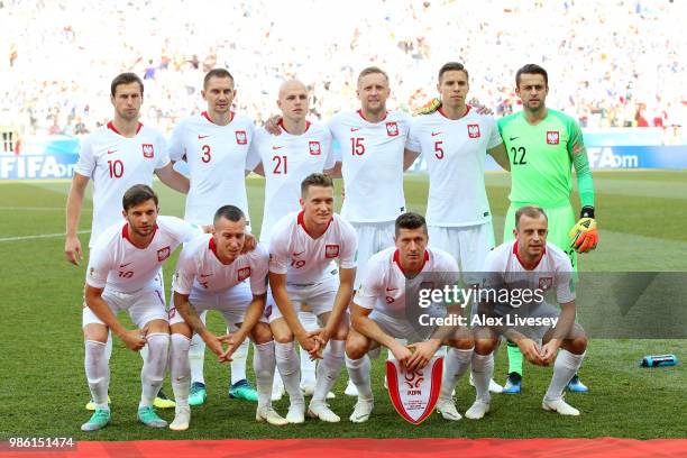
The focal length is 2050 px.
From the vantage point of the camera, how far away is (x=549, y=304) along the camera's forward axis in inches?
467

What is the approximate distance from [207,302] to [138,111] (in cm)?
142

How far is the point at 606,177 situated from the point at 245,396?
42889mm

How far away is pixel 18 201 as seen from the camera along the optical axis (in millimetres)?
45437

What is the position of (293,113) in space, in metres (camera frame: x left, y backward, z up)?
(0.31, -12.77, 0.72)

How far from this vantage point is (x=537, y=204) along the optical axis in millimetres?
12773

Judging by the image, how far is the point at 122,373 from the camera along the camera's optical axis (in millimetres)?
13695

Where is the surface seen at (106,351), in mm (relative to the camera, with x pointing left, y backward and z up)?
(1283, -11094, -664)

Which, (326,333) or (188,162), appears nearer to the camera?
(326,333)

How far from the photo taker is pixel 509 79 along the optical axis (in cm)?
7237

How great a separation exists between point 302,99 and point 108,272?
2270 mm

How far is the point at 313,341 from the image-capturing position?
438 inches

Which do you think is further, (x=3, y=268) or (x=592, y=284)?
(x=3, y=268)

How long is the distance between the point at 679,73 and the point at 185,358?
6443 cm

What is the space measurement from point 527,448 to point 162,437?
1898mm

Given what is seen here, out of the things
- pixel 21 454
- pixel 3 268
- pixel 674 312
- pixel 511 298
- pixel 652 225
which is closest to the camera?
pixel 21 454

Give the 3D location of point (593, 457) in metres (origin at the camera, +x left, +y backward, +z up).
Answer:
(-1.14, -9.40, -1.05)

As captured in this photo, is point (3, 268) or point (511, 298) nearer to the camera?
point (511, 298)

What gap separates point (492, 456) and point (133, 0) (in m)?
71.7

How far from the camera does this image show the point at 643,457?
9328 mm

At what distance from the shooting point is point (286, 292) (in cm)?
1157

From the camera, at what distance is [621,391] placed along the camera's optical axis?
40.4 feet

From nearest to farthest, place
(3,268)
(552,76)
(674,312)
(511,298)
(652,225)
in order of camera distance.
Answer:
(511,298)
(674,312)
(3,268)
(652,225)
(552,76)
